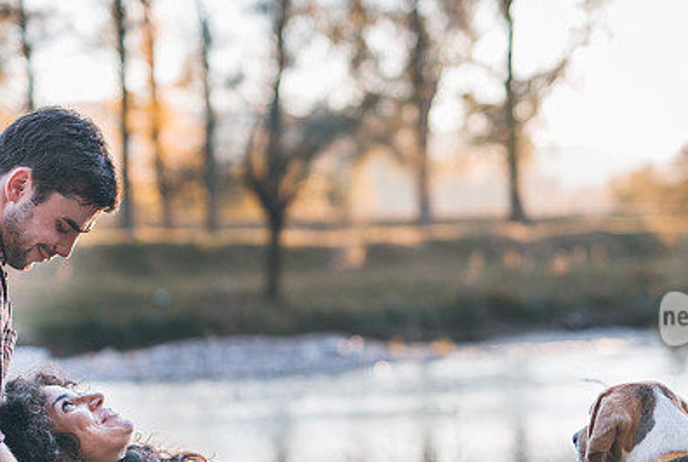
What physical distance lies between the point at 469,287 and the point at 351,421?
6781 mm

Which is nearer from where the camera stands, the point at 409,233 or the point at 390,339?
the point at 390,339

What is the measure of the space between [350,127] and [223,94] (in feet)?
8.95

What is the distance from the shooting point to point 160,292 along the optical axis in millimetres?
12982

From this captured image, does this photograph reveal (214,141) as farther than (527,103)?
No

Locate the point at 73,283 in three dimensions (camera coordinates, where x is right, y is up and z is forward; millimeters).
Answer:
(-3747, -747, 12041)

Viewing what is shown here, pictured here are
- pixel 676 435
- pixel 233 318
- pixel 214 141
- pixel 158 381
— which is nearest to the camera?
pixel 676 435

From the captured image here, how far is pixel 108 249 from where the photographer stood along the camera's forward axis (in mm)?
14128

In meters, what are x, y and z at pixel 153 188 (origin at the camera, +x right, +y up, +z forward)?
(-3.64, 0.79, 16.78)

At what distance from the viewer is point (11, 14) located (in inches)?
373

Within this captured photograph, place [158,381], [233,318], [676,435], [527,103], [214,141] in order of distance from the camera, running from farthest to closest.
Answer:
[527,103] → [214,141] → [233,318] → [158,381] → [676,435]

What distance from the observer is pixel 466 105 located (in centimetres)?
2025

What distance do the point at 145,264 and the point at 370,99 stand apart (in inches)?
242

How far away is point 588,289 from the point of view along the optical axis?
15.1 metres

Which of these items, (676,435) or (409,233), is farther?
(409,233)

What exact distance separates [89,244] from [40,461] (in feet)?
39.9

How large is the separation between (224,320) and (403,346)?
276cm

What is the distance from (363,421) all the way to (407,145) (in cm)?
1520

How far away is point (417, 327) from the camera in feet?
45.0

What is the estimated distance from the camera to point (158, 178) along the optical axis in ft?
54.2

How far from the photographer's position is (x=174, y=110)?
15.5 metres

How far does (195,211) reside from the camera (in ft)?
56.6

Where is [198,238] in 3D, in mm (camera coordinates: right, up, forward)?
(-2599, -158, 15636)
